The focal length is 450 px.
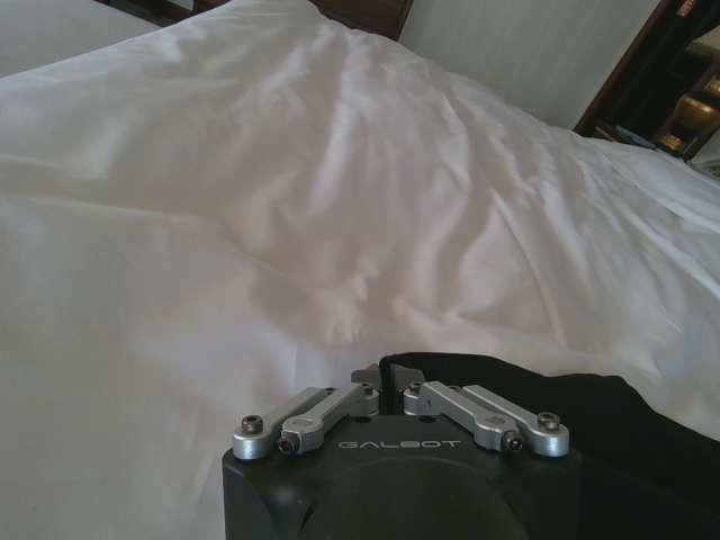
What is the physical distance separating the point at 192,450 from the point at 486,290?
0.266m

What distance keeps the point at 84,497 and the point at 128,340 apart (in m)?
0.067

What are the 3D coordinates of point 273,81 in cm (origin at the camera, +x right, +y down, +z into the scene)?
(-11.3, -24.9, 56.7)

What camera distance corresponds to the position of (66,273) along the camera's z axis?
7.70 inches

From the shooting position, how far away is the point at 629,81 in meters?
3.012

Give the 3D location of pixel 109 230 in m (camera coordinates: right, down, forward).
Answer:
(-0.131, -0.024, 0.229)

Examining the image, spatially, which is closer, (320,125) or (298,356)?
(298,356)

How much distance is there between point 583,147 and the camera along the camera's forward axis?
1.274m

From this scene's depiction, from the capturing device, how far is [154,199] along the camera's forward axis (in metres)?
0.274

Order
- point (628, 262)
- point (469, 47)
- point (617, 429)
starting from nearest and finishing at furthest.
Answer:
point (617, 429) < point (628, 262) < point (469, 47)

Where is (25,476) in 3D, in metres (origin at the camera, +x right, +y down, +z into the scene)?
(-0.106, 0.064, 0.139)

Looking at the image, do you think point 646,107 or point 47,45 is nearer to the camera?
point 47,45

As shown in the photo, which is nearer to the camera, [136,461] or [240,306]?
[136,461]

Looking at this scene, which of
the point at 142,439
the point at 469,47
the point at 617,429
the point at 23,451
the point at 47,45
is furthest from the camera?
the point at 469,47

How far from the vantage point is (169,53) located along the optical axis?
1.530 ft

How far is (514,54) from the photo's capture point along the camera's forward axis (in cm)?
304.0

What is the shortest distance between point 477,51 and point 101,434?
11.158 feet

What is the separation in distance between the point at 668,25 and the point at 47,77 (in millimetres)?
3612

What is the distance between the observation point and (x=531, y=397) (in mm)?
268

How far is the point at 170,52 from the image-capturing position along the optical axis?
1.546 feet

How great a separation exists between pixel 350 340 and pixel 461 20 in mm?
3241

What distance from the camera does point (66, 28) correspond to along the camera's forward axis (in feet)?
2.968

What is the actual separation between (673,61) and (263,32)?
3224 mm
